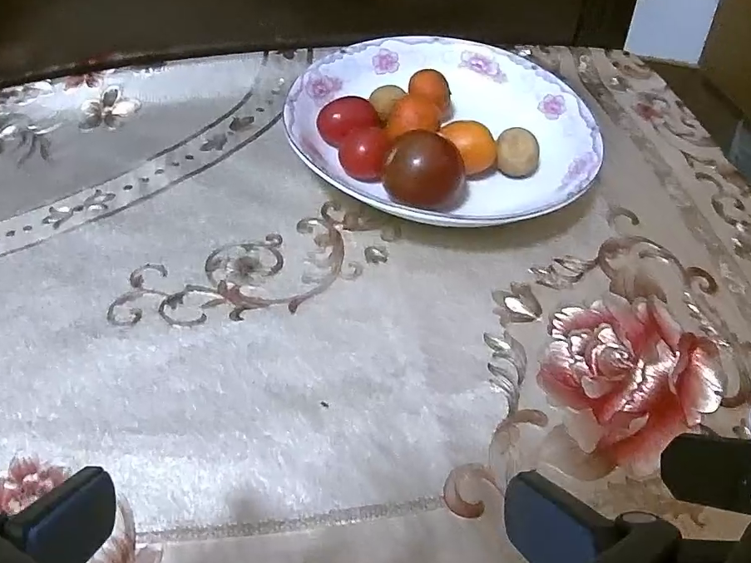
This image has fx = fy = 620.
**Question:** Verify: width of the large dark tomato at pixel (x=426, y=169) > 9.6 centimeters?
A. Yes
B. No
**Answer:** B.

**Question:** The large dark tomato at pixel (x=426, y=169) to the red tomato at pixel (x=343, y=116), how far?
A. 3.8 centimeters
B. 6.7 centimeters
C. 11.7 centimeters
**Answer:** B.

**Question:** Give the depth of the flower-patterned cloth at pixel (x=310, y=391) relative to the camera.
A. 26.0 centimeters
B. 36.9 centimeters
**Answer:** A.

